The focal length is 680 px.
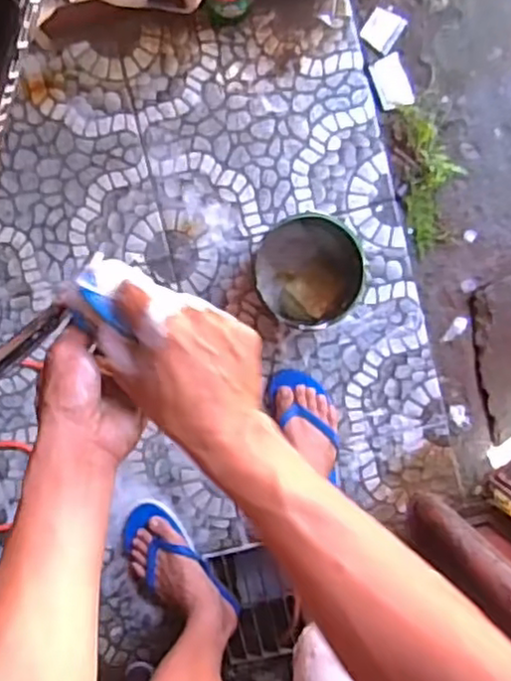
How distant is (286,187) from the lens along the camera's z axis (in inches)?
47.02

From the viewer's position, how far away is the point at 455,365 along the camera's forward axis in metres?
1.270

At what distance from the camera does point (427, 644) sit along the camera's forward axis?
0.390 meters

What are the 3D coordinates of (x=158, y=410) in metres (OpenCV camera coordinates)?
(-0.067, 0.047, 0.459)

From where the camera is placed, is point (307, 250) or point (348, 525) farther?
point (307, 250)

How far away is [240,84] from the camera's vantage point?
3.850 feet

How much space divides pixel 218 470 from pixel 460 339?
35.91 inches

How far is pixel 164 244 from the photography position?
1.194m

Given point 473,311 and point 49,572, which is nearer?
point 49,572

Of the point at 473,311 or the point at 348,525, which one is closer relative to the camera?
the point at 348,525

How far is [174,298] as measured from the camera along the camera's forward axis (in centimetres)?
47.4

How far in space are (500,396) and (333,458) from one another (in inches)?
13.16

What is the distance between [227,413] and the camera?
45.9cm

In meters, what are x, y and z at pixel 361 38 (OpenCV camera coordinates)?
(0.184, -0.534, 1.198)

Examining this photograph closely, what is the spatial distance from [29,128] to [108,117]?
0.470 ft

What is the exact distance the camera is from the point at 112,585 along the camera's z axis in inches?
49.16

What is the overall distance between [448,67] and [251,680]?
46.92 inches

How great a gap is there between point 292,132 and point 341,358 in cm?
40.9

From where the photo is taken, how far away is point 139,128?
1.177 m

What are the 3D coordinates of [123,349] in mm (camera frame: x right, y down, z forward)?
(-93, 6, 469)

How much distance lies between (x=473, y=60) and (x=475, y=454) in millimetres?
709
